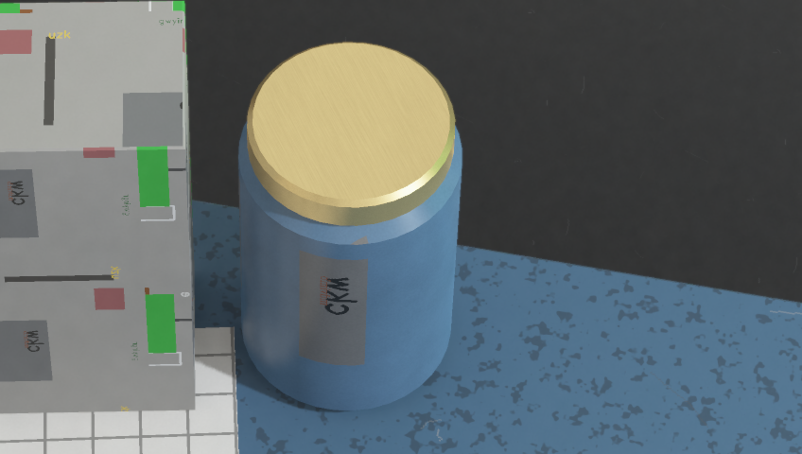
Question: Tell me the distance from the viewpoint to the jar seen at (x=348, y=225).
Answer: 125 cm.

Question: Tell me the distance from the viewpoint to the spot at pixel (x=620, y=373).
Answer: 136 cm.

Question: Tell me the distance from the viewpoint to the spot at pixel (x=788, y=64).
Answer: 165 cm.

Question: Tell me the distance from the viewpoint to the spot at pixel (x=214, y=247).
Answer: 139 cm.

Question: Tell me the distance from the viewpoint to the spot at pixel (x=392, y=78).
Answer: 127 cm.

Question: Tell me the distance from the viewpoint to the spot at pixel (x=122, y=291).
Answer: 128 cm.

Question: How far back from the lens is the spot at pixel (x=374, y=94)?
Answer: 127 cm.

